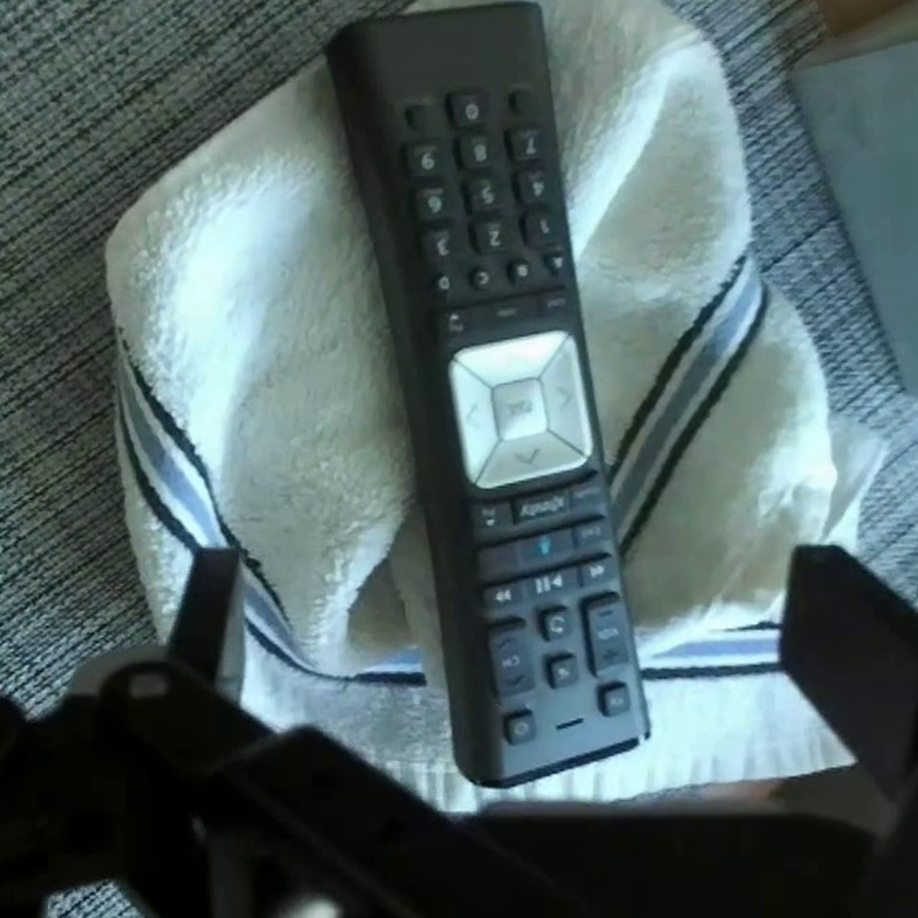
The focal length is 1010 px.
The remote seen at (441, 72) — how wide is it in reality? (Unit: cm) 4.5 cm.
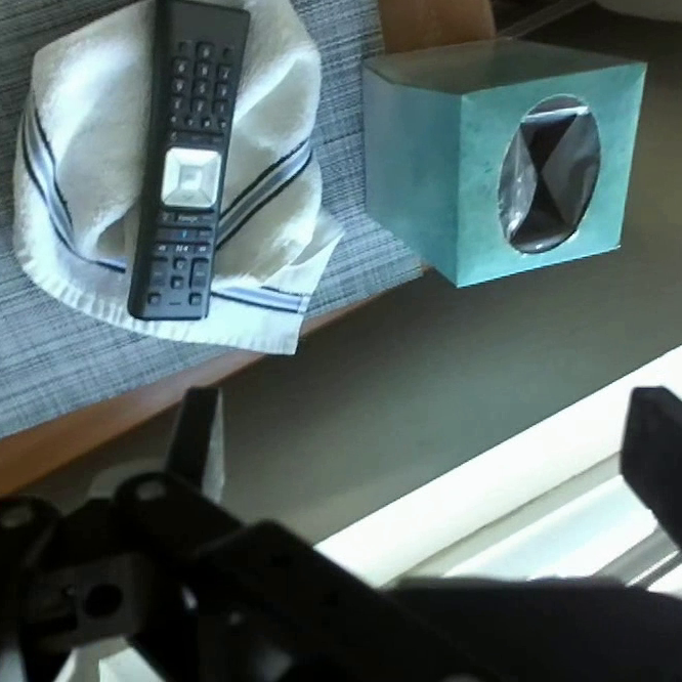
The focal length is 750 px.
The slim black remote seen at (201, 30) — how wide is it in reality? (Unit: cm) 4.5 cm.
